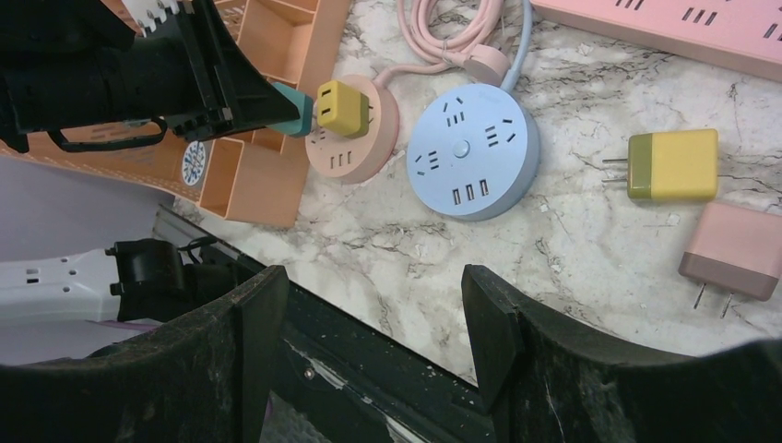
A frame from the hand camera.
To help a person at the camera spot the light blue round socket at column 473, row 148, should I tell them it's left or right of the pink power strip?
A: right B: left
Answer: B
To slide the pink power strip away from the centre of the photo, which side of it should I push, right or left?
A: right B: left
Answer: B
From the viewpoint of someone standing in front of the camera but facing toward the lens, on which side, right or left, does the light blue round socket sit relative to the yellow adapter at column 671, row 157?
A: right B: left
Answer: A
Calling sorted(objects, key=lambda o: o.y) on pixel coordinates with y pointing down, which is first, the yellow adapter or the pink power strip?
A: the yellow adapter B: the pink power strip
Answer: B
For the yellow adapter to be deleted by the crop, which half of the frame should be trimmed off, left or right?
A: left B: right
Answer: B
